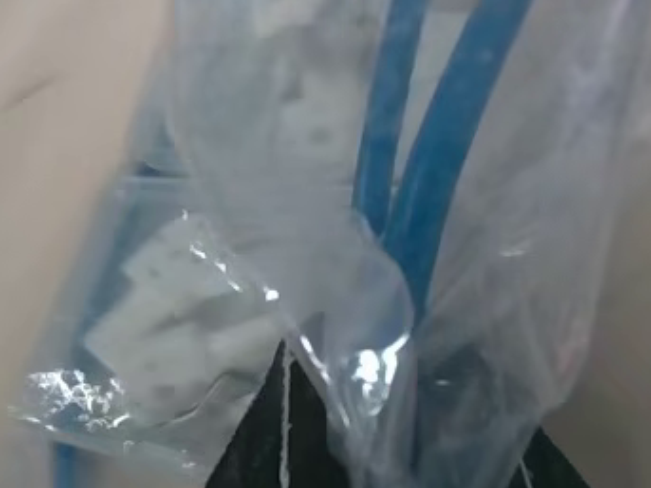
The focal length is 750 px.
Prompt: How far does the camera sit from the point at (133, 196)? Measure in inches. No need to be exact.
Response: 5 in

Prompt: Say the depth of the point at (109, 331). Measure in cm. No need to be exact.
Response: 13 cm

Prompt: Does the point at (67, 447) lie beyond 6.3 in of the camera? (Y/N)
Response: N

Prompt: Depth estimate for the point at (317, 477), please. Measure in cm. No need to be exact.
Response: 6 cm

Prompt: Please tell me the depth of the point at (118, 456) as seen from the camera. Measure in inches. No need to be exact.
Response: 5 in

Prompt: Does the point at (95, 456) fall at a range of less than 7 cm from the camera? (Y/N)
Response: N

